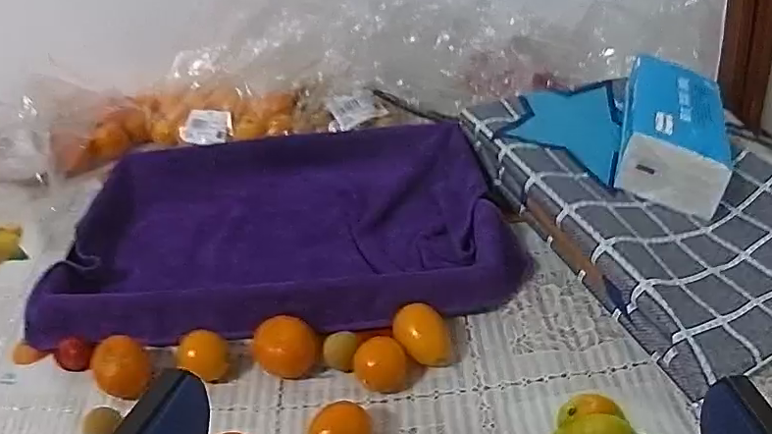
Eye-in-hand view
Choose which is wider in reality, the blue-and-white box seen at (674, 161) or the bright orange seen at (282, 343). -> the blue-and-white box
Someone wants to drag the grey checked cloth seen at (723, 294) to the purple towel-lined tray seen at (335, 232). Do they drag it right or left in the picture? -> left
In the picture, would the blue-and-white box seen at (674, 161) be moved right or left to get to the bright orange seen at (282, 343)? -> left
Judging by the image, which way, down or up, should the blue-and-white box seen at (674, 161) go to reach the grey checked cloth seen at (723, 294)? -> down
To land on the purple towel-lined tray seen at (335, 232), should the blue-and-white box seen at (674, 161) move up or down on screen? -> down
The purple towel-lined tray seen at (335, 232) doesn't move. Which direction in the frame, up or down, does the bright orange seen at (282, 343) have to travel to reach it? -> up
